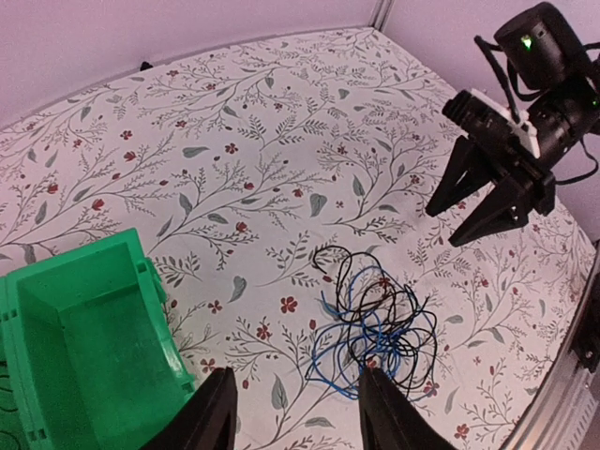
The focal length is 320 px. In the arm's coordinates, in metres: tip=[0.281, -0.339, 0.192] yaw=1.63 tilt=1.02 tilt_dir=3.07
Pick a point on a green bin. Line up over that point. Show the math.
Green bin: pixel (84, 320)
Going straight down, the gripper lands at: (254, 392)
Offset right in the picture ≈ -0.163 m
Offset up in the picture ≈ 0.044 m
Picture right, in the arm's axes = (cos(yaw), sin(yaw)) = (cos(1.63), sin(1.63)) = (-0.059, 0.998)
Picture up, in the arm's axes = (-sin(yaw), cos(yaw)) = (-0.998, -0.059)
Move = offset right · picture right + offset up · picture up = -0.163 · (-0.059, 0.998) + 0.044 · (-0.998, -0.059) = (-0.034, -0.165) m
Goal = tip + move = (0.281, -0.339) + (-0.034, -0.165) = (0.247, -0.504) m
Distance to move = √((-0.034)² + (-0.165)²) = 0.168 m
Lined up already (within 0.02 m)? 0.168 ≥ 0.02, so no
